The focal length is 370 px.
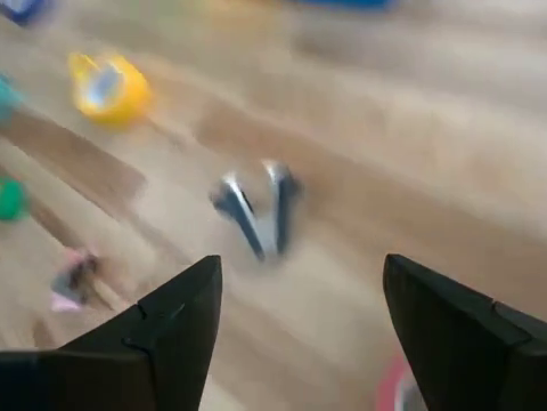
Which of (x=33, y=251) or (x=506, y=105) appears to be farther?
(x=33, y=251)

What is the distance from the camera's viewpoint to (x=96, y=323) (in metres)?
0.275

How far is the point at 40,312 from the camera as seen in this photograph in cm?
30.2

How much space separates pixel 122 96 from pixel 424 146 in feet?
0.807

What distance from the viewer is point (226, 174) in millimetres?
267

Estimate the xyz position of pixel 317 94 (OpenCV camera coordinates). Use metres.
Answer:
(0.031, -0.077, 0.256)

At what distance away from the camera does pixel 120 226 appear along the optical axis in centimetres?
29.3

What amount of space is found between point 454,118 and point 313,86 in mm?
95

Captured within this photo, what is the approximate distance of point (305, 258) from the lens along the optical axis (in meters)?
0.225

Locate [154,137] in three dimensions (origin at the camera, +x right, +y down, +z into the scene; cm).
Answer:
(-10.0, -5.7, 30.8)

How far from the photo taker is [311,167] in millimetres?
242

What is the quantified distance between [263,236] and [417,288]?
0.523 feet

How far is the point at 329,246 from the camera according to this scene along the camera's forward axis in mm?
221

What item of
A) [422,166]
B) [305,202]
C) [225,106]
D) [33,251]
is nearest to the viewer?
[422,166]

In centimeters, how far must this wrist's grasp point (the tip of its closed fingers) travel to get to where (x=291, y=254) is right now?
12.1

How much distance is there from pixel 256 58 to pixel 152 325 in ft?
0.860

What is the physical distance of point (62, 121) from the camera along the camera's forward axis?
36.7cm

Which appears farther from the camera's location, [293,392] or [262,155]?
[262,155]

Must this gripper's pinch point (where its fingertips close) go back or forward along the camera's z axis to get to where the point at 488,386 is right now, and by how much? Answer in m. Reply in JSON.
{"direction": "back", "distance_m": 0.046}

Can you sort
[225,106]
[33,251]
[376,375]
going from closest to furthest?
[376,375]
[225,106]
[33,251]

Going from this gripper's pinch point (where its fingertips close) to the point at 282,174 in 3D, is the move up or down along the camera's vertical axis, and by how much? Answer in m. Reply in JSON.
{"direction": "up", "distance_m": 0.038}

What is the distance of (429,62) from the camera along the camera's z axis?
9.05 inches

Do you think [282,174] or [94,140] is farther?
[94,140]

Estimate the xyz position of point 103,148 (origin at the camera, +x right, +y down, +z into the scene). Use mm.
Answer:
(-154, -51, 330)

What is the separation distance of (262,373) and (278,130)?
158mm

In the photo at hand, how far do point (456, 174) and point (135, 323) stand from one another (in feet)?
0.631

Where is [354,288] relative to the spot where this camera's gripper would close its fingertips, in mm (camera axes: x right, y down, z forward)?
(35, 28, 99)
